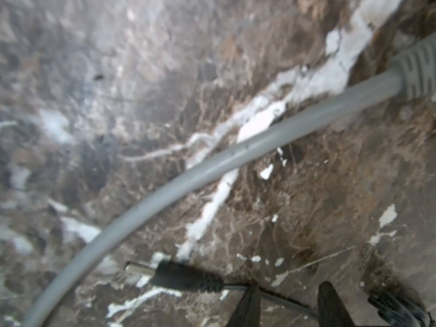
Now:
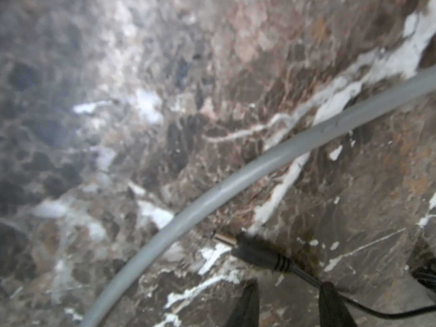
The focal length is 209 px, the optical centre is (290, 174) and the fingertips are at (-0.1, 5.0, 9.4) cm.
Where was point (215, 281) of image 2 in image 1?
[155, 294]
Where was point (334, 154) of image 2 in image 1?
[265, 173]
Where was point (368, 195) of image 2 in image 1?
[309, 213]
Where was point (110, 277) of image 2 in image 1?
[44, 288]
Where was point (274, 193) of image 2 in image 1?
[204, 211]
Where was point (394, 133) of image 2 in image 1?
[330, 152]
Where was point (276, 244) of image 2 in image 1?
[214, 260]
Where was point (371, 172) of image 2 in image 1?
[308, 190]
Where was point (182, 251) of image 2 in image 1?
[116, 265]
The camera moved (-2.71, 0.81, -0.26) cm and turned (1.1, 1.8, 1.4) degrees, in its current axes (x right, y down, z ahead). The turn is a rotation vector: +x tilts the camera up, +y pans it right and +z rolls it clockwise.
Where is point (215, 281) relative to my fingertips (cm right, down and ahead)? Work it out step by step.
In image 1: (155, 294)
Lens distortion: small
Corrected for the turn = (155, 294) rotated by (-1.1, -1.8, -1.4) degrees = (147, 305)
Disparity in x = 147 - 215 = -68 px
Pixels from centre = 147 - 290 = -143 px
Depth = (focal length * move right - pixels from centre * move ahead) / disparity = (209 * (-2.71) - (-143) * (-0.26)) / (-68) = (-566.39 - 37.18) / (-68) = -603.57 / (-68) = 8.9 cm
Right of the camera: about -3.2 cm
Down from the camera: about 4.3 cm
Offset = (right, down, depth) - fingertips = (-3.2, 4.3, 8.9) - (-0.1, 5.0, 9.4) = (-3.1, -0.7, -0.5) cm
Is that point where the fingertips would close? maybe
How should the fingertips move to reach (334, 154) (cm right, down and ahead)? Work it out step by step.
In image 1: (265, 173)
Lens distortion: small
Corrected for the turn = (265, 173) rotated by (-1.1, -1.8, -1.4) degrees = (258, 178)
Disparity in x = 258 - 334 = -76 px
Pixels from centre = 258 - 290 = -32 px
Depth = (focal length * move right - pixels from centre * move ahead) / disparity = (209 * (-2.71) - (-32) * (-0.26)) / (-76) = (-566.39 - 8.32) / (-76) = -574.71 / (-76) = 7.6 cm
Right of the camera = (x - centre x) * depth / focal length = (334 - 290) * 7.6 / 209 = 1.6 cm
Down from the camera = (y - centre y) * depth / focal length = (154 - 174) * 7.6 / 209 = -0.7 cm
Offset = (right, down, depth) - fingertips = (1.6, -0.7, 7.6) - (-0.1, 5.0, 9.4) = (1.7, -5.7, -1.8) cm
Is that point where the fingertips would close? no
